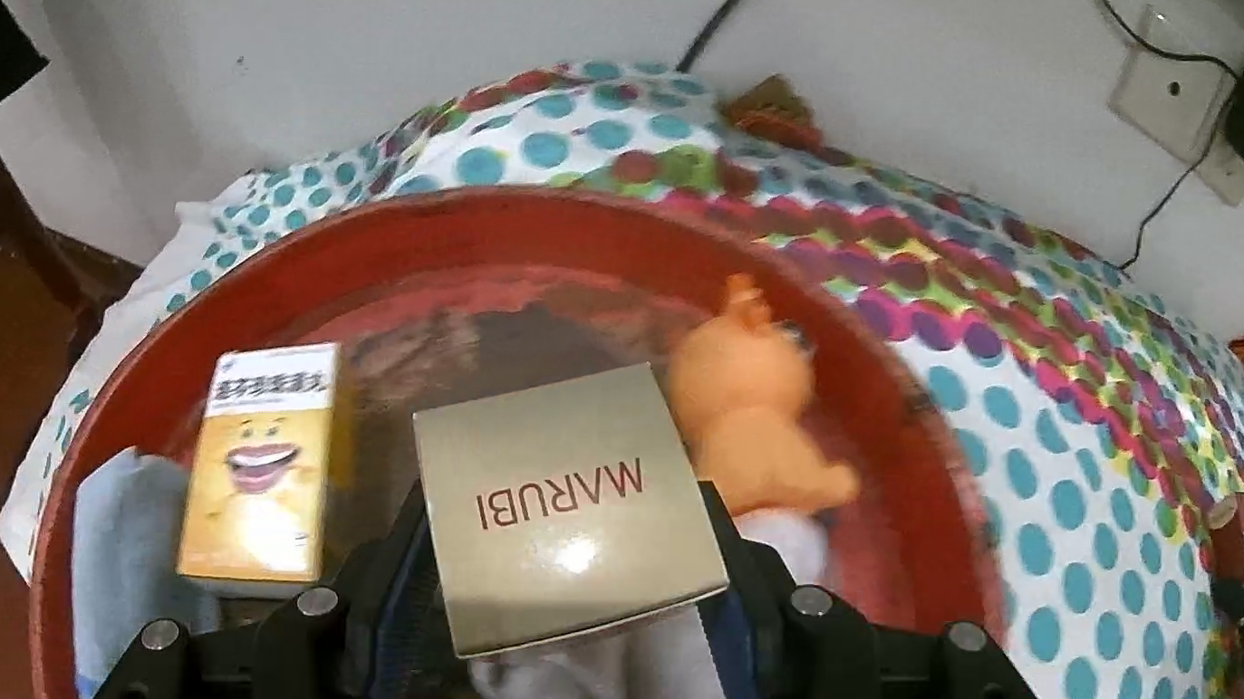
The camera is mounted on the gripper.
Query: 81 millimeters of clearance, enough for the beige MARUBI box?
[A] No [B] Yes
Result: B
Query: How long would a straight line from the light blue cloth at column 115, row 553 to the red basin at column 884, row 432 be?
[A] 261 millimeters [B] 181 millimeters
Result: A
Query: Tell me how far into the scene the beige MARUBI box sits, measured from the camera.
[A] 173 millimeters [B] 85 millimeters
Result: B
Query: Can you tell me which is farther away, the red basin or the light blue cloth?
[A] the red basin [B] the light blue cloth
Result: A
